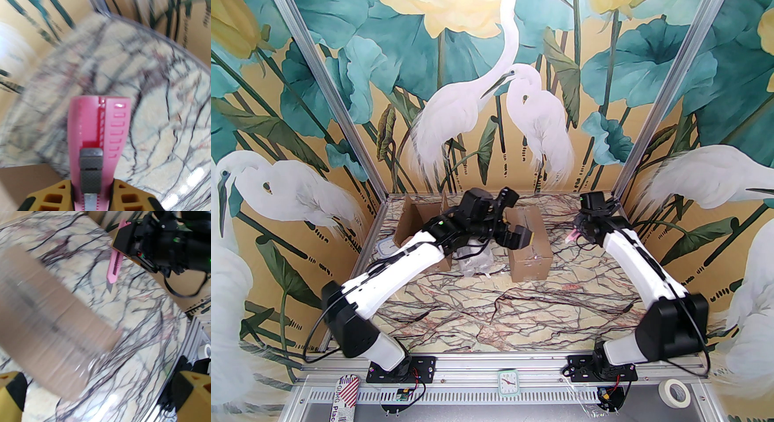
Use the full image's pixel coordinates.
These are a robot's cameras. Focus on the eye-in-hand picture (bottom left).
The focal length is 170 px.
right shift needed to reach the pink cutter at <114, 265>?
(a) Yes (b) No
a
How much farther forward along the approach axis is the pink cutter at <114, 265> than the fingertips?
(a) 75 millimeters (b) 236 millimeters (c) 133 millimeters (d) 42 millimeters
b
